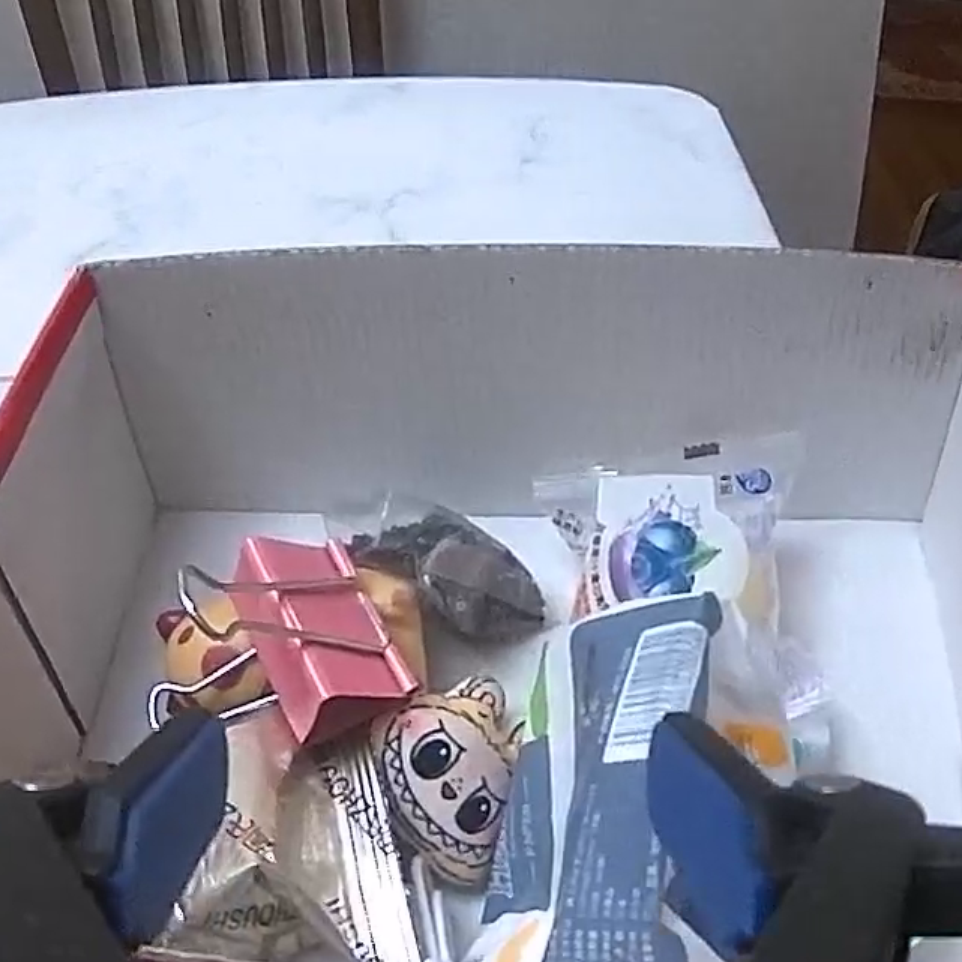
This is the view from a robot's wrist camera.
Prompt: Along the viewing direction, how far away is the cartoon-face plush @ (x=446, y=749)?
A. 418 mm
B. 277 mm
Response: B

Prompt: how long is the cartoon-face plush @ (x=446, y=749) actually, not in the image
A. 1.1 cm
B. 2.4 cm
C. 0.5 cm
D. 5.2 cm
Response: D

